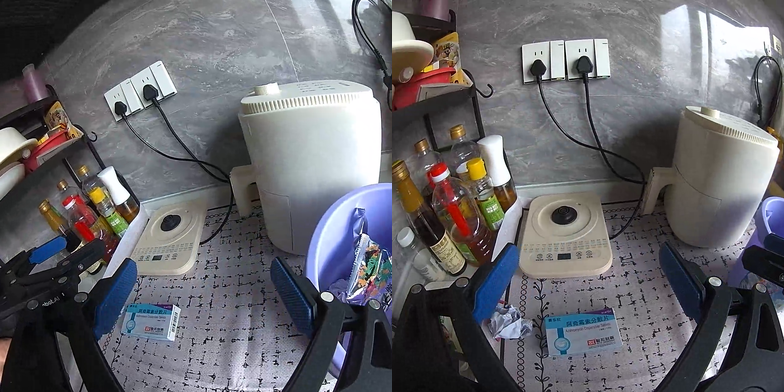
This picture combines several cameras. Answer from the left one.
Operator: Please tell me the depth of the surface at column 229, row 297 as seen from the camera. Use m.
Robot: Roughly 0.279 m.
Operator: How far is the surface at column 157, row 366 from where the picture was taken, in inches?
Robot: Roughly 8.2 in from the viewpoint.
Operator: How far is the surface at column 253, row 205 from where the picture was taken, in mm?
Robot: Approximately 446 mm.
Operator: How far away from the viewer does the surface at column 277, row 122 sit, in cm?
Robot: I'd estimate 17.6 cm.
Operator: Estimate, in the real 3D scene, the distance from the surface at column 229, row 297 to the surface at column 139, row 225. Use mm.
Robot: Somewhere around 347 mm.
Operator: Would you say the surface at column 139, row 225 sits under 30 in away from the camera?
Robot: Yes.
